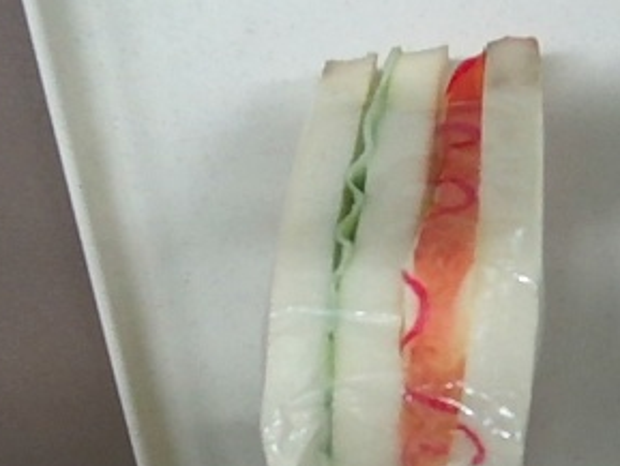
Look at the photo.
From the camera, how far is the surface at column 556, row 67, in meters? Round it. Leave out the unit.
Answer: 0.20
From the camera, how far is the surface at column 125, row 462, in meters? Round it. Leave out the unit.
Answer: 0.25
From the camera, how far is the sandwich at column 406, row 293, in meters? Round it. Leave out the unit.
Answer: 0.14
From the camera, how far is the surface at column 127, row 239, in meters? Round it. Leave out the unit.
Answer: 0.23
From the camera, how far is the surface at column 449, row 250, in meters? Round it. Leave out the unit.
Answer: 0.14
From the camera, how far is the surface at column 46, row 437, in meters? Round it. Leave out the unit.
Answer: 0.25
